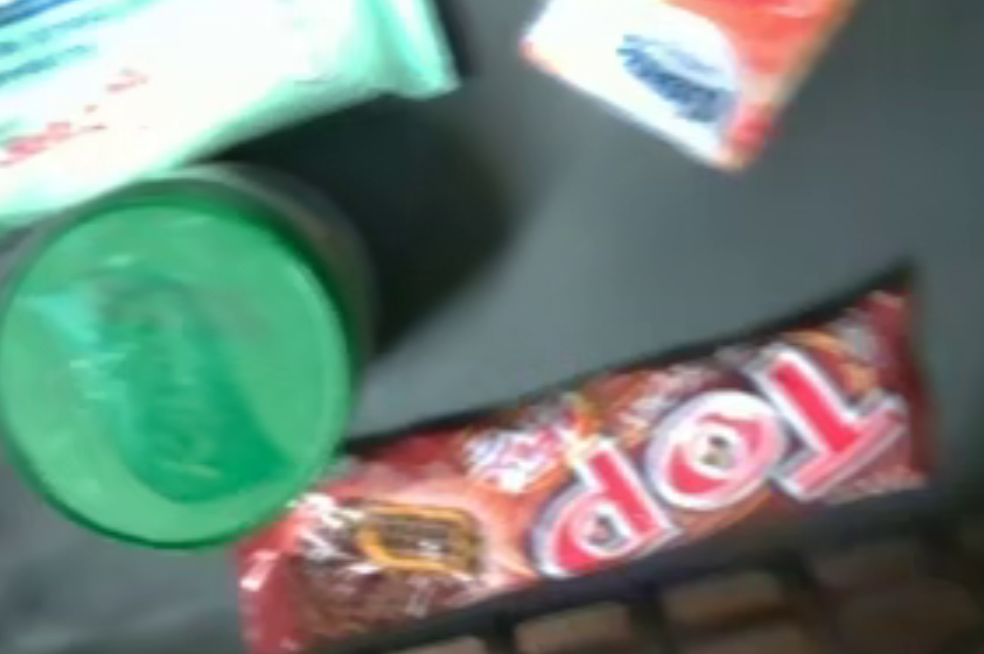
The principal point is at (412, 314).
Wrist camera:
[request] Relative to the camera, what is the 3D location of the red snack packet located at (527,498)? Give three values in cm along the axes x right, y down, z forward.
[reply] (2.7, 4.5, 27.5)
